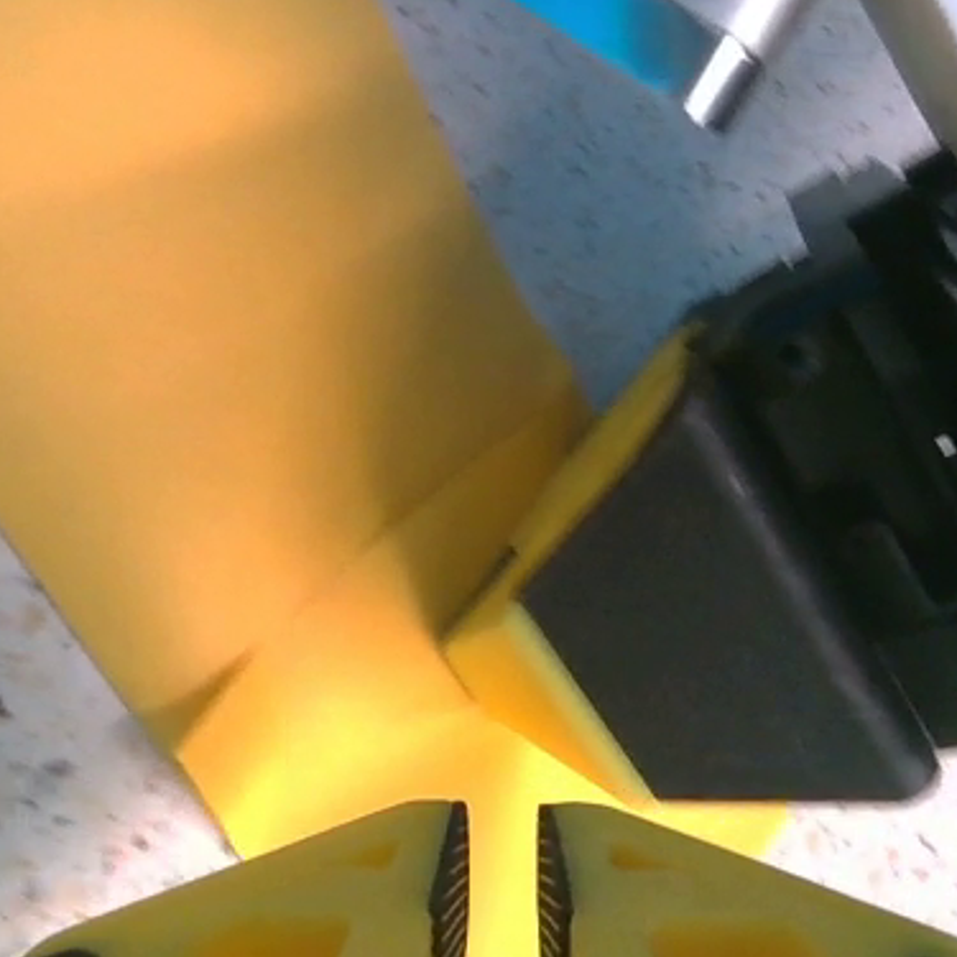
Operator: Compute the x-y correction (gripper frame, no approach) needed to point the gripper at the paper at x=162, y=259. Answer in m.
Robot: 0.053 m to the left; 0.035 m up
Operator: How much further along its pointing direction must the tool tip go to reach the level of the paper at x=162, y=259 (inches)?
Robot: 3.3 in
